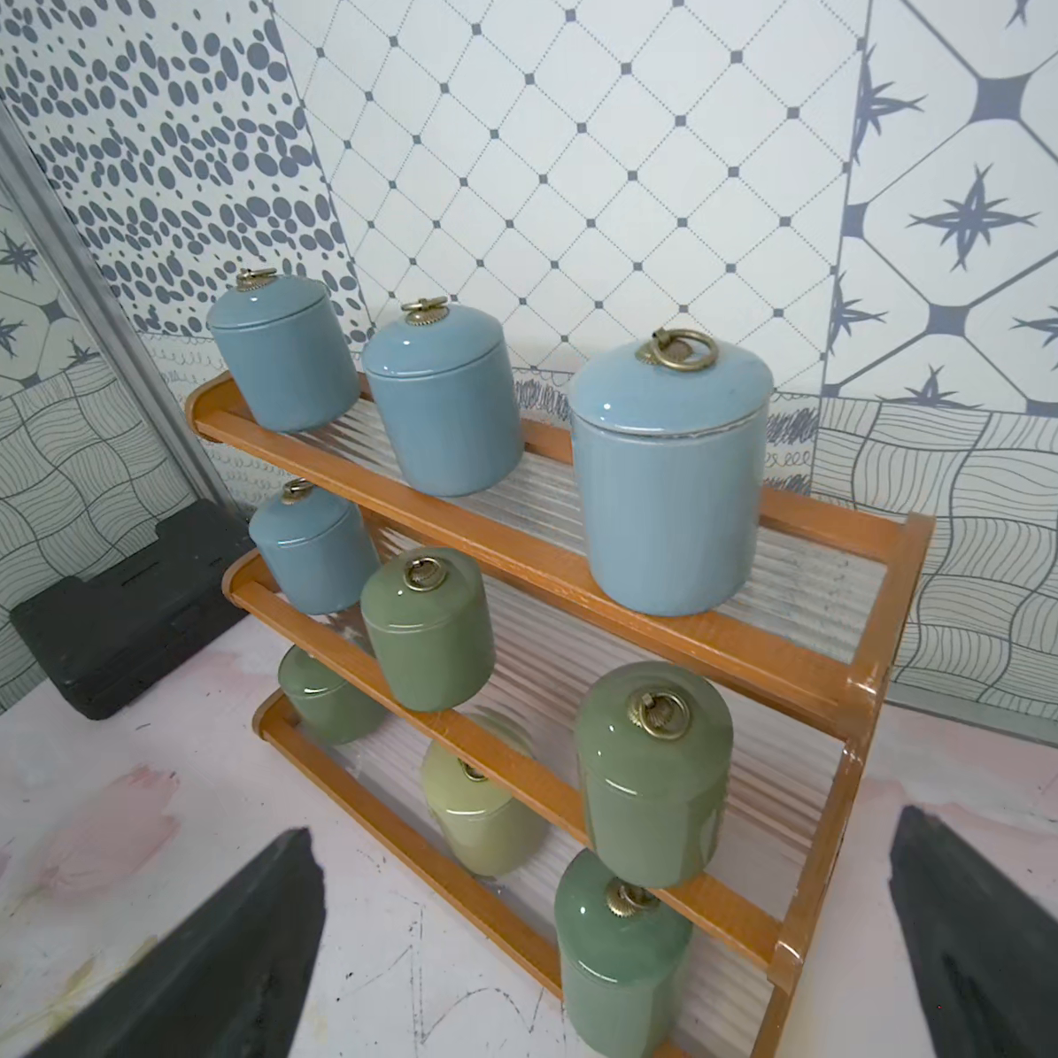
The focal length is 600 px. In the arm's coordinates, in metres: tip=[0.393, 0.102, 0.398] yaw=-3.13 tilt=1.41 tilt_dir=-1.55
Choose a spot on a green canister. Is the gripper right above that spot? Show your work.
Green canister: pixel (625, 938)
Spot straight below the gripper: below the picture
Gap right in the picture ≈ -0.010 m
Gap up in the picture ≈ 0.090 m
Picture right, in the arm's axes = (cos(yaw), sin(yaw)) = (cos(-3.13), sin(-3.13)) = (-1.000, -0.012)
Picture up, in the arm's axes = (-sin(yaw), cos(yaw)) = (0.012, -1.000)
Move = gap right × picture right + gap up × picture up = -0.010 × (-1.000, -0.012) + 0.090 × (0.012, -1.000) = (0.011, -0.090) m
New position = tip + move = (0.393, 0.102) + (0.011, -0.090) = (0.404, 0.012) m
Length of the move = √(0.011² + (-0.090)²) = 0.091 m
Lined up (within 0.02 m)? 0.091 ≥ 0.02, so no
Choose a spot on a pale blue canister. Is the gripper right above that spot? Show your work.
Pale blue canister: pixel (436, 362)
Spot straight below the gripper: below the picture
Gap right in the picture ≈ -0.084 m
Gap up in the picture ≈ 0.230 m
Picture right, in the arm's axes = (cos(yaw), sin(yaw)) = (cos(-3.13), sin(-3.13)) = (-1.000, -0.012)
Picture up, in the arm's axes = (-sin(yaw), cos(yaw)) = (0.012, -1.000)
Move = gap right × picture right + gap up × picture up = -0.084 × (-1.000, -0.012) + 0.230 × (0.012, -1.000) = (0.087, -0.229) m
New position = tip + move = (0.393, 0.102) + (0.087, -0.229) = (0.480, -0.127) m
Length of the move = √(0.087² + (-0.229)²) = 0.245 m
Lined up (within 0.02 m)? 0.245 ≥ 0.02, so no
